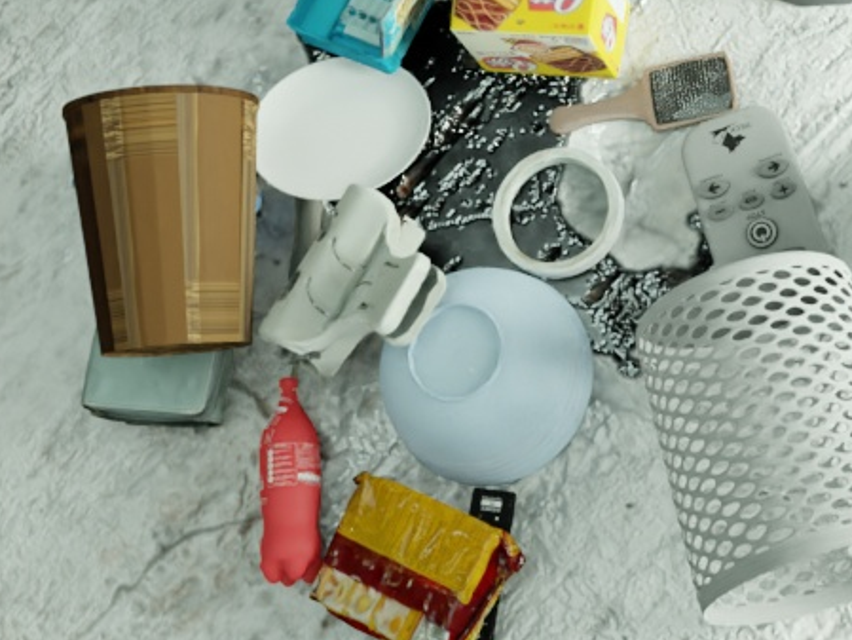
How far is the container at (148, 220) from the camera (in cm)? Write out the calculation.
Edge pixels: (160, 84), (160, 354)
Actual size across the line of sight ~ 18.3 cm
Apparent size = 354 - 84 = 270 px
Focal length ~ 1740 px
Depth = focal length * actual size / apparent size = 1740 * 18.3 / 270 = 117.9 cm
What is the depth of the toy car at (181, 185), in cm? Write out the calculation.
Edge pixels: (76, 184), (257, 187)
Actual size across the line of sight ~ 13.3 cm
Apparent size = sqrt((257 - 76)**2 + (187 - 184)**2) = 181 px
Depth = focal length * actual size / apparent size = 1740 * 13.3 / 181 = 127.9 cm
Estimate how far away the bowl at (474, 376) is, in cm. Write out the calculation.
Edge pixels: (486, 268), (486, 486)
Actual size across the line of sight ~ 14.6 cm
Apparent size = 486 - 268 = 218 px
Depth = focal length * actual size / apparent size = 1740 * 14.6 / 218 = 116.5 cm
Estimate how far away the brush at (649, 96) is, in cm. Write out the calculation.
Edge pixels: (549, 127), (733, 81)
Actual size across the line of sight ~ 13.3 cm
Apparent size = sqrt((733 - 549)**2 + (127 - 81)**2) = 190 px
Depth = focal length * actual size / apparent size = 1740 * 13.3 / 190 = 121.8 cm
